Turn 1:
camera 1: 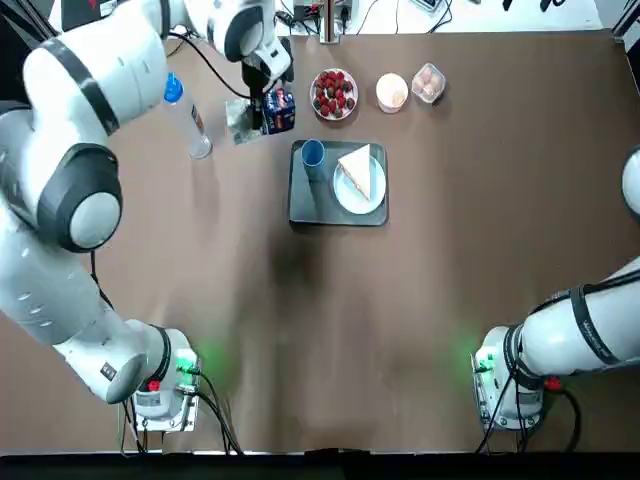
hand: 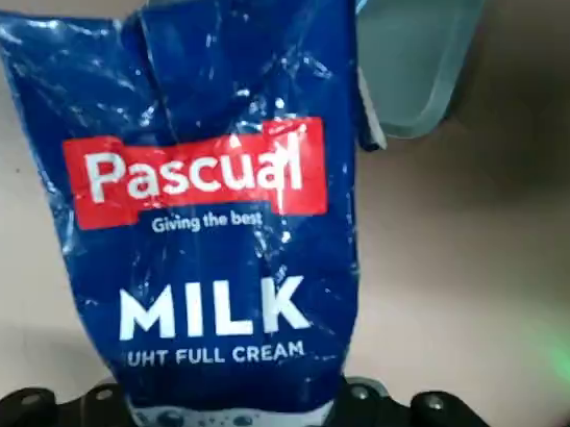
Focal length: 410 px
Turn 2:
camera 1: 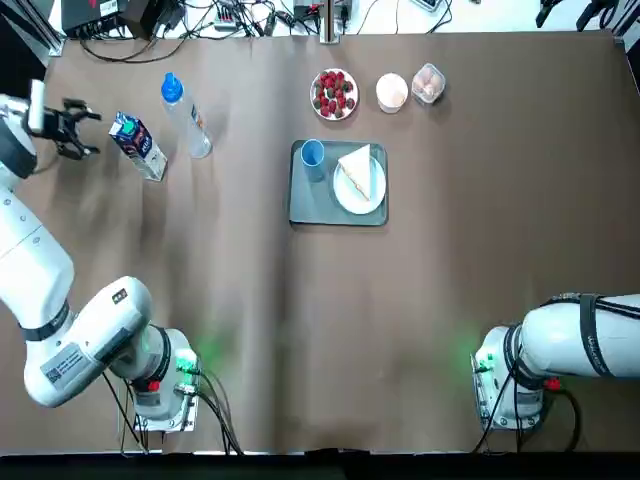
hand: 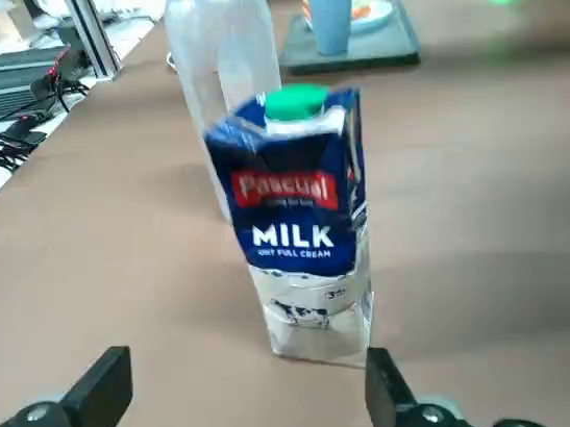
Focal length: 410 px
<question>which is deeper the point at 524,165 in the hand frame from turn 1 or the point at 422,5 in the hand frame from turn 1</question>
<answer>point at 524,165 in the hand frame from turn 1</answer>
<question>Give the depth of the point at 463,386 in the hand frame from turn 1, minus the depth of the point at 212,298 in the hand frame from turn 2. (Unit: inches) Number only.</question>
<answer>4.3</answer>
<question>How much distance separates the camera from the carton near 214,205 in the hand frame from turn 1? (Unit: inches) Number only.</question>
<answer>2.9</answer>
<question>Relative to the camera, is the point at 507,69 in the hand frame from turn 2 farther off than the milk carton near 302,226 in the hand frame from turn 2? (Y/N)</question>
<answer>Y</answer>
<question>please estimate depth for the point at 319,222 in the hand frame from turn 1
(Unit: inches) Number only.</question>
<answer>3.0</answer>
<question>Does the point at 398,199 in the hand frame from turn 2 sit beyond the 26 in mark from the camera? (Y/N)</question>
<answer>N</answer>
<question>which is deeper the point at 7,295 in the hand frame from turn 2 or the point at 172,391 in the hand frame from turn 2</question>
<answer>point at 7,295 in the hand frame from turn 2</answer>
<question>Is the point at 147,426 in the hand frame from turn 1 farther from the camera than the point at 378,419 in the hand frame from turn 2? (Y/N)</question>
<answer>N</answer>
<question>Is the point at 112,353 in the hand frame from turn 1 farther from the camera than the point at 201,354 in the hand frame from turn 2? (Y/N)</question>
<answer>N</answer>
